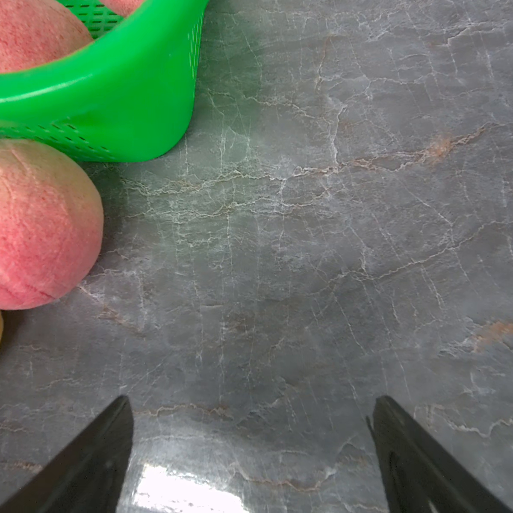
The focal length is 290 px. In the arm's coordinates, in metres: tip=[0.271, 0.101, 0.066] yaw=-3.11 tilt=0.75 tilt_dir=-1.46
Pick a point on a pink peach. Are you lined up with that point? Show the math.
Pink peach: pixel (2, 210)
Spot straight below the gripper: (258, 388)
Gap right in the image ~ -0.099 m
Gap up in the image ~ 0.068 m
Image right, in the arm's axes = (cos(yaw), sin(yaw)) = (cos(-3.11), sin(-3.11)) = (-1.000, -0.032)
Image up, in the arm's axes = (-sin(yaw), cos(yaw)) = (0.032, -1.000)
Move = gap right * image right + gap up * image up = -0.099 * (-1.000, -0.032) + 0.068 * (0.032, -1.000) = (0.101, -0.065) m
New position = tip + move = (0.271, 0.101) + (0.101, -0.065) = (0.372, 0.036) m
Length of the move = sqrt(0.101**2 + (-0.065)**2) = 0.120 m
Lined up (within 0.02 m)? 0.120 >= 0.02, so no
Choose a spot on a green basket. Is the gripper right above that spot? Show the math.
Green basket: pixel (104, 104)
Spot straight below the gripper: (258, 388)
Gap right in the image ~ -0.044 m
Gap up in the image ~ 0.089 m
Image right, in the arm's axes = (cos(yaw), sin(yaw)) = (cos(-3.11), sin(-3.11)) = (-1.000, -0.032)
Image up, in the arm's axes = (-sin(yaw), cos(yaw)) = (0.032, -1.000)
Move = gap right * image right + gap up * image up = -0.044 * (-1.000, -0.032) + 0.089 * (0.032, -1.000) = (0.047, -0.088) m
New position = tip + move = (0.271, 0.101) + (0.047, -0.088) = (0.318, 0.013) m
Length of the move = sqrt(0.047**2 + (-0.088)**2) = 0.100 m
Lined up (within 0.02 m)? 0.100 >= 0.02, so no
